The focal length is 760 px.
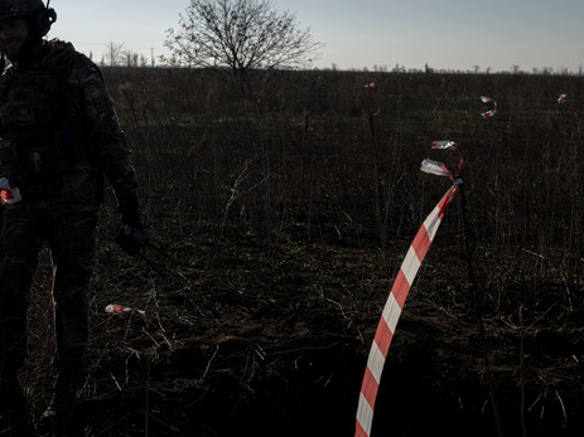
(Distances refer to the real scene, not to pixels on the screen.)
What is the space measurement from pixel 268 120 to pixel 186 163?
5.07 m

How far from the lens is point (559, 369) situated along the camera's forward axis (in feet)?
13.4

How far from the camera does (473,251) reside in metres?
6.08

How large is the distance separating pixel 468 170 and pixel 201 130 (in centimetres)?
565

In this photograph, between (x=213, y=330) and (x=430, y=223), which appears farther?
(x=213, y=330)

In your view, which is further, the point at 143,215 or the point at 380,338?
the point at 143,215

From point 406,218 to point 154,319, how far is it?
10.9ft

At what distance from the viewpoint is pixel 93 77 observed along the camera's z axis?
127 inches

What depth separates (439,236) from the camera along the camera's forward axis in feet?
21.2

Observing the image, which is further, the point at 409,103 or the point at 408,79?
the point at 408,79

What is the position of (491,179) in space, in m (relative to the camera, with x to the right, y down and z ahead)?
(1.96, -0.39, 7.79)

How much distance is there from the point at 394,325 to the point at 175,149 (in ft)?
26.2

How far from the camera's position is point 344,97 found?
18.7 metres

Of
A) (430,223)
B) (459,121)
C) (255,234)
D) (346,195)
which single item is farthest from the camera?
(459,121)

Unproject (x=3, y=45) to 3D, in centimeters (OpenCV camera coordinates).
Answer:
(-123, -74, 312)

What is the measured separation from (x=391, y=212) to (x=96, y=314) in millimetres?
3916

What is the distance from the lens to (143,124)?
12188 millimetres

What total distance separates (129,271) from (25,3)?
2709mm

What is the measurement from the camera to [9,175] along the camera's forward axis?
3.16 metres

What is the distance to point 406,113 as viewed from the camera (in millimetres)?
16435

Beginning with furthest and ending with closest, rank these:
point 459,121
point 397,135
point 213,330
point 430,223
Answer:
point 459,121 > point 397,135 > point 213,330 > point 430,223

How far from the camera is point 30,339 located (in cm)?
405

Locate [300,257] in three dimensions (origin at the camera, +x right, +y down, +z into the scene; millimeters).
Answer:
(64, 304, 5946)
